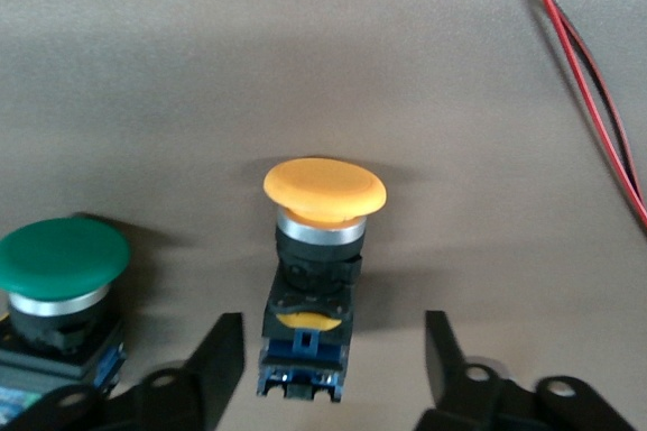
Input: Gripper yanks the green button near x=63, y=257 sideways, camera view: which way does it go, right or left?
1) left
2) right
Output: 2)
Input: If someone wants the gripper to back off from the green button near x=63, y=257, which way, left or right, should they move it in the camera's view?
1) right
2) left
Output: 1)
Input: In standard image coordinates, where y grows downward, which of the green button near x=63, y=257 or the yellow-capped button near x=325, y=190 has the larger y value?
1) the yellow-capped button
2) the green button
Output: 2)
